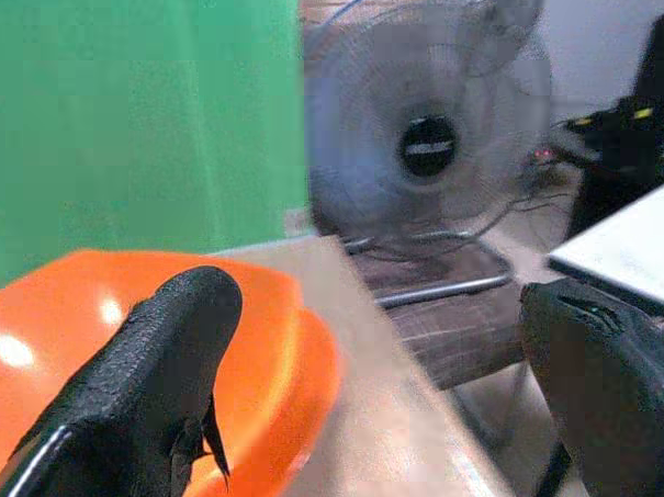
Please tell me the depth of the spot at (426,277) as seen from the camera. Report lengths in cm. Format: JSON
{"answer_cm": 81.0}

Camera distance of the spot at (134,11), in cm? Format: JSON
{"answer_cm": 32.2}

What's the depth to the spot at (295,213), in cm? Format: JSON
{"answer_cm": 44.0}

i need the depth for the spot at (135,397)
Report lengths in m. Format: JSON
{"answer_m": 0.061}

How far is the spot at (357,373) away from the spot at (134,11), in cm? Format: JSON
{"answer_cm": 29.6}

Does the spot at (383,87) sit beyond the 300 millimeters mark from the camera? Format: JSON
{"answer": true}

